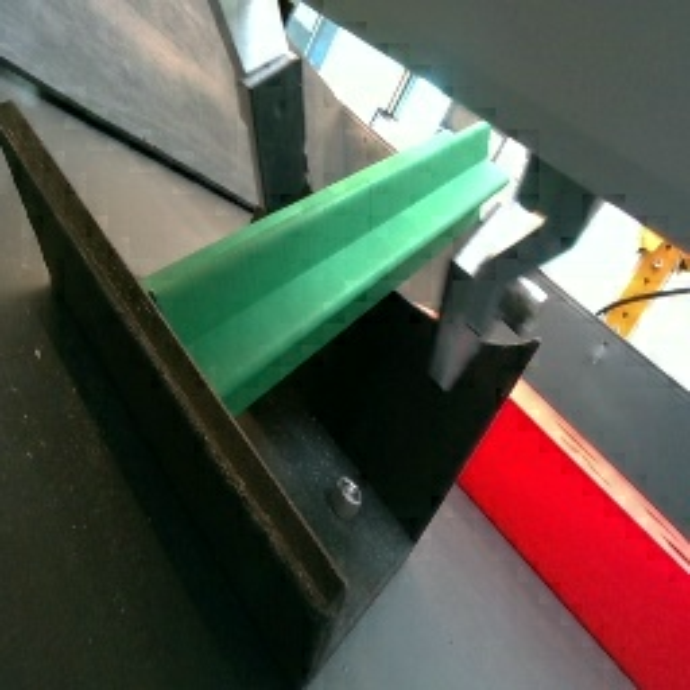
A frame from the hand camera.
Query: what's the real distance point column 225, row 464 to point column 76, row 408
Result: 61 millimeters
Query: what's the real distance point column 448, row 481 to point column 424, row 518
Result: 14 millimeters
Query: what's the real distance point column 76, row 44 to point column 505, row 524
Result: 351 millimeters
